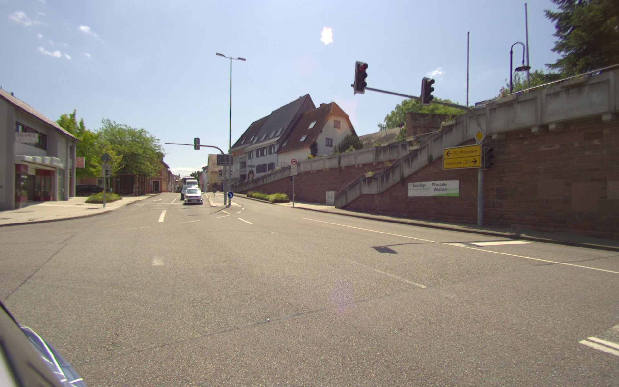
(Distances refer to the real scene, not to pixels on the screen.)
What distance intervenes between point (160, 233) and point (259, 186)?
36.3 meters

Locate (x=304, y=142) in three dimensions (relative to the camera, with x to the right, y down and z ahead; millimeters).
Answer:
(-49, -6873, 45824)

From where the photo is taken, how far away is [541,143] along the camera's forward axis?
12659 millimetres

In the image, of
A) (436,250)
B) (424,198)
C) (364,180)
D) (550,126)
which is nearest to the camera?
(436,250)

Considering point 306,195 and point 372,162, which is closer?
point 372,162

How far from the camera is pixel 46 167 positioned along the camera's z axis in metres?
26.0

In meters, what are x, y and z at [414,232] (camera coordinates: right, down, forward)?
(4.35, 1.56, 12.82)

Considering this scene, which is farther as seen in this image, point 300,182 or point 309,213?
point 300,182

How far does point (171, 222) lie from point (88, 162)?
30.2 meters

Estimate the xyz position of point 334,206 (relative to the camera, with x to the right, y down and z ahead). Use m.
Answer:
(2.85, 1.32, 30.80)

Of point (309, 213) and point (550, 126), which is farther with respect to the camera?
point (309, 213)

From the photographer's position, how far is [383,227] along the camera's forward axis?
14.9m

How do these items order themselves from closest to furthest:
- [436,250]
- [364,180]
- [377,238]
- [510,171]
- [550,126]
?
[436,250]
[377,238]
[550,126]
[510,171]
[364,180]

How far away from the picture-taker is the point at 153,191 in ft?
218

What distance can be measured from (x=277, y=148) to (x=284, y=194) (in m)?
13.8

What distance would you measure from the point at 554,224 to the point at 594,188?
5.90ft

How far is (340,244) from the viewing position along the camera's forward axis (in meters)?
9.02

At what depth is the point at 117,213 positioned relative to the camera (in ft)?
70.4

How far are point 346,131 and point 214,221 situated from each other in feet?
112

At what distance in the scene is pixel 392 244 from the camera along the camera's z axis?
8.98 metres

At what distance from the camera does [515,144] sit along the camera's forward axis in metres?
13.6

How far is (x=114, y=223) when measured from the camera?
1567cm

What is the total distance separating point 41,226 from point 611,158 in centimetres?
2250
